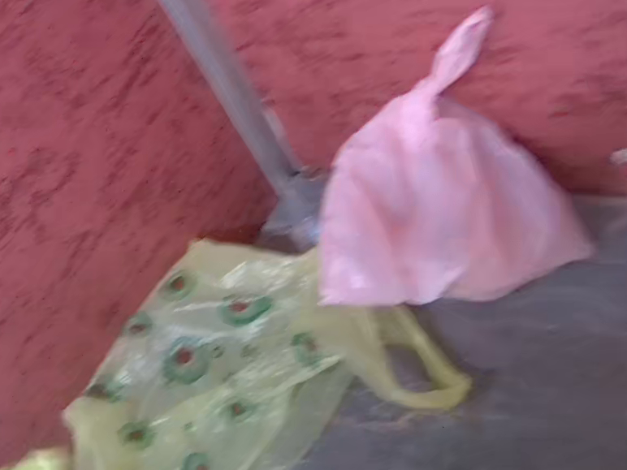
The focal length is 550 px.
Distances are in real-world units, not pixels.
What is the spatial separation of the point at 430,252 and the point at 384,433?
0.581ft

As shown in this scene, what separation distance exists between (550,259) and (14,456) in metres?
0.605

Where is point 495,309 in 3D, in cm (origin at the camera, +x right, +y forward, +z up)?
(17.8, 59.4, -7.1)

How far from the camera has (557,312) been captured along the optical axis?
568 mm

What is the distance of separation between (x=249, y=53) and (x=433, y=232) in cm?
36.9

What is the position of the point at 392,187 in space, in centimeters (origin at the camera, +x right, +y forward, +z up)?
(7.3, 55.9, 4.4)

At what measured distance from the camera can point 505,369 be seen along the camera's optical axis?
1.810 feet

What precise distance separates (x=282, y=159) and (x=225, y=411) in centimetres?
40.0

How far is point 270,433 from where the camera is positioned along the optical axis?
58.6 centimetres

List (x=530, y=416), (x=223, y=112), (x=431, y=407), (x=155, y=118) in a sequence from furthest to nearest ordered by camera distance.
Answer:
(x=223, y=112) → (x=155, y=118) → (x=431, y=407) → (x=530, y=416)

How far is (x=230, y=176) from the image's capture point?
811 mm

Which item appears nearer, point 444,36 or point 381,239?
point 381,239

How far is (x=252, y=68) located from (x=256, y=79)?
0.064ft

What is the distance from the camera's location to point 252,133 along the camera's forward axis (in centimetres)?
82.1

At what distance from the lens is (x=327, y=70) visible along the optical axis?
0.693 m

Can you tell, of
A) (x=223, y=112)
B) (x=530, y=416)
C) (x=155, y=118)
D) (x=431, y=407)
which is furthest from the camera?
(x=223, y=112)

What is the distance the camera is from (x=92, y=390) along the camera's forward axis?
2.107 feet

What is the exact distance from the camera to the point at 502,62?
573mm

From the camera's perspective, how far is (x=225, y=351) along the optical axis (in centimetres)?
64.6

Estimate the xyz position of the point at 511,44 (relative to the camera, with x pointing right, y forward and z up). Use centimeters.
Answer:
(17.9, 55.1, 16.6)

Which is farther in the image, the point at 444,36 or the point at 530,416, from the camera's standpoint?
the point at 444,36

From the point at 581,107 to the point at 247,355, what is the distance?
1.365 feet

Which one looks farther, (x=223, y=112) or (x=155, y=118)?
(x=223, y=112)
